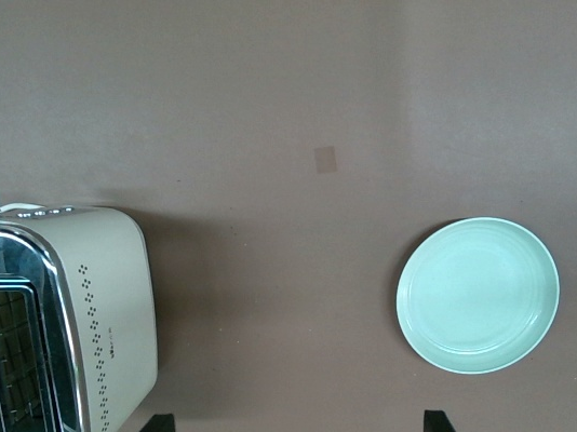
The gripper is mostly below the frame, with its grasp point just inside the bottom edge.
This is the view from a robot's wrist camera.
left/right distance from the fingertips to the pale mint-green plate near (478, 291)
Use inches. 7.7 right
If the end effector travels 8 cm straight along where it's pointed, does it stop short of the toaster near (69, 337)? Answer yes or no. Yes.
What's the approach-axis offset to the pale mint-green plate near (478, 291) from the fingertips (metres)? 0.360
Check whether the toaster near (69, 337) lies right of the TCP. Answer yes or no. No.
